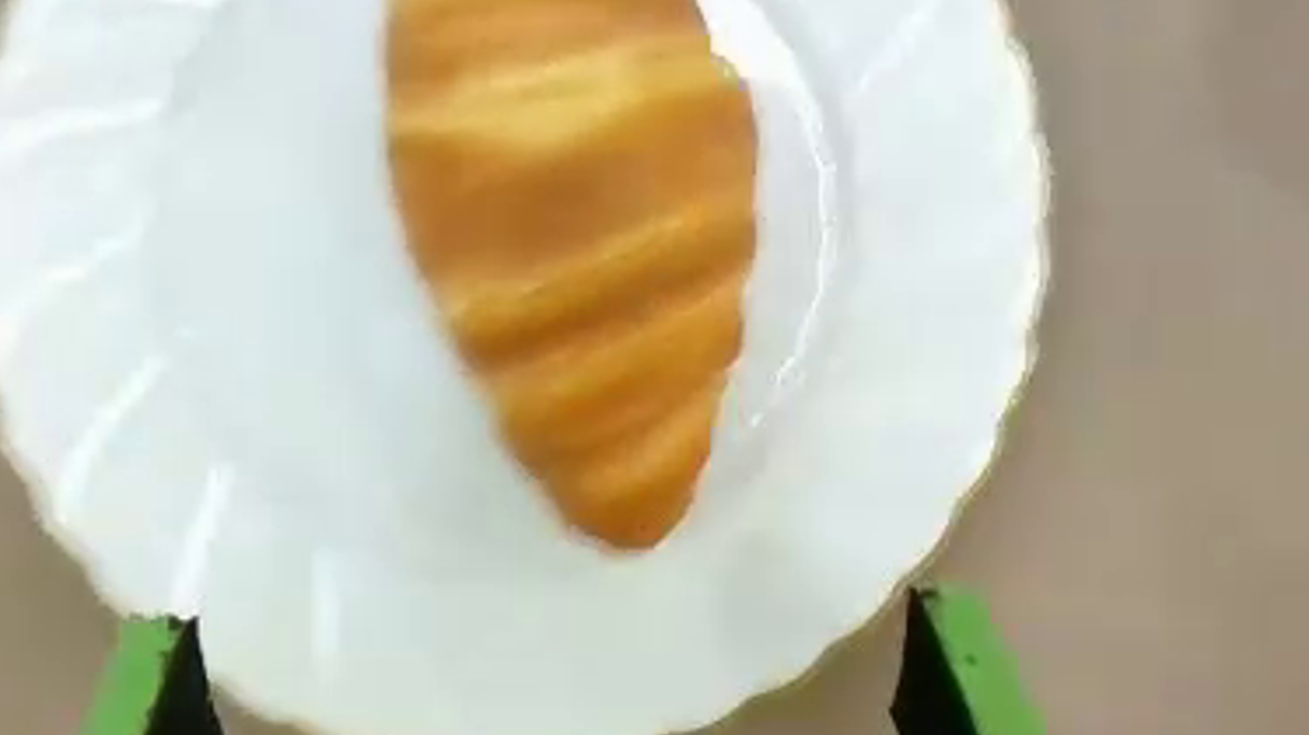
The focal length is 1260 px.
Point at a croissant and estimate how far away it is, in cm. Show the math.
Location: (568, 120)
Edges: (393, 178), (754, 178)
Size in pixels = 754 − 393 = 361 px
Real size ≈ 6.5 cm
Depth = focal length × real size / size in pixels = 1260 × 6.5 / 361 = 22.7 cm
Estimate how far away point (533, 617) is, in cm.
25.3
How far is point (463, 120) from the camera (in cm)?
21.5
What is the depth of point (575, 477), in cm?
23.3
